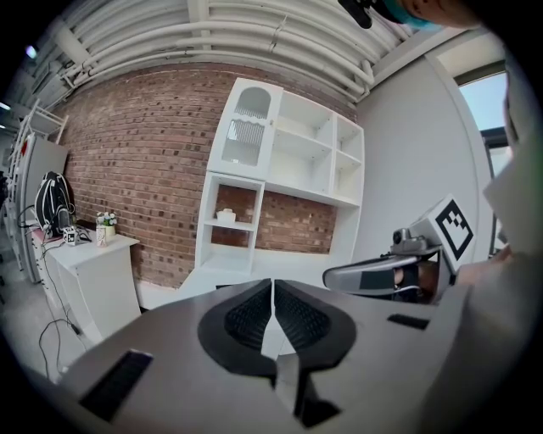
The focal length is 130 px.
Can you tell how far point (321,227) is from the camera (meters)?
1.084
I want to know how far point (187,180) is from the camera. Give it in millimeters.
814
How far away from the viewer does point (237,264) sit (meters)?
0.732
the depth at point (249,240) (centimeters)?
77.1
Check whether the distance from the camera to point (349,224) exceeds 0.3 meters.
Yes
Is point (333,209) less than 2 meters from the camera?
Yes
